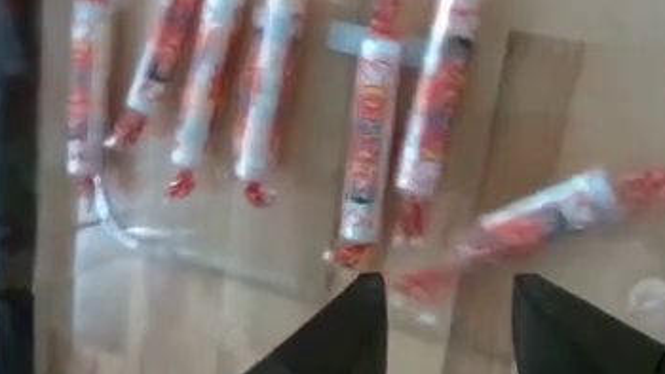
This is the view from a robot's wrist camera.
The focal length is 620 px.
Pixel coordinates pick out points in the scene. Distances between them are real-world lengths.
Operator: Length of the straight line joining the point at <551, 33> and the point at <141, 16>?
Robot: about 14.3 cm
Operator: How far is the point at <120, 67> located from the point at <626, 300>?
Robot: about 19.1 cm
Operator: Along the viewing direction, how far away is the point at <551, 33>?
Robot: about 16.9 cm
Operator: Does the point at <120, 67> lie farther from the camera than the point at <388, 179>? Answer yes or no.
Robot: yes
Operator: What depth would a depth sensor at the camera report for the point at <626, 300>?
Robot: about 17.1 cm
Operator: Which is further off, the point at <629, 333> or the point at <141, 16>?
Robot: the point at <141, 16>
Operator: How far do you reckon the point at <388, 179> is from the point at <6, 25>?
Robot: about 16.7 cm
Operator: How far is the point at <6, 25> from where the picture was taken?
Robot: about 25.3 cm
